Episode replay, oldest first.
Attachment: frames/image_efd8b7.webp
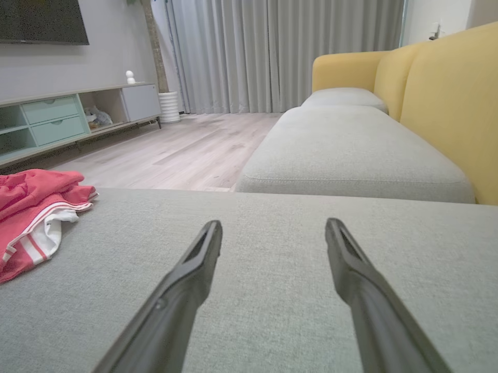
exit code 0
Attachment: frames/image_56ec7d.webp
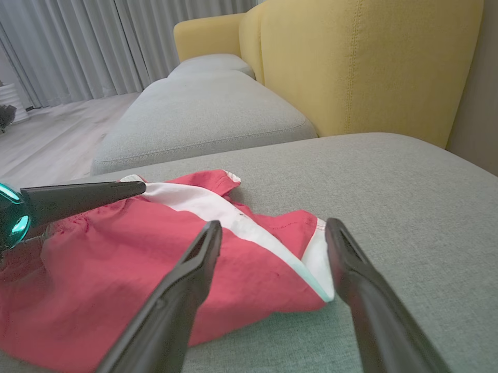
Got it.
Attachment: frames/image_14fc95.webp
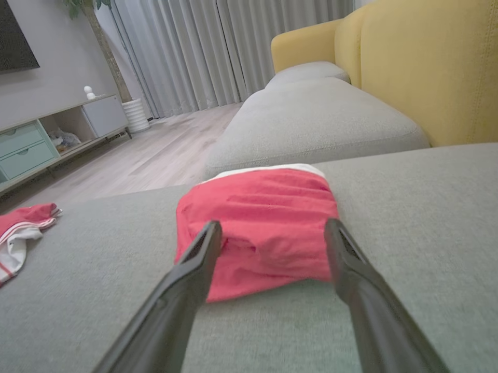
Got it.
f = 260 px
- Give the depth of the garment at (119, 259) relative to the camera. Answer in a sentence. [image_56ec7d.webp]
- The z-distance from the camera to the garment at (119, 259) is 7.0 inches.
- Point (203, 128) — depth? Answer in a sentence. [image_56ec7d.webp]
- Point (203, 128) sits 24.8 inches from the camera.
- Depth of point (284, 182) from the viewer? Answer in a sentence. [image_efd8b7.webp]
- The distance between the camera and point (284, 182) comes out to 23.3 inches.
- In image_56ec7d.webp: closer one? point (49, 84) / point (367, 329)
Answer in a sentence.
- When point (49, 84) and point (367, 329) are compared by distance to the camera, the closer is point (367, 329).
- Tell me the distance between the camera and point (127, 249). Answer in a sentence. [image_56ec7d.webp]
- Point (127, 249) is at a depth of 7.3 inches.
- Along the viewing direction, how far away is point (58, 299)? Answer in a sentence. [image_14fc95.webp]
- Point (58, 299) lies at roughly 10.0 inches from the camera.
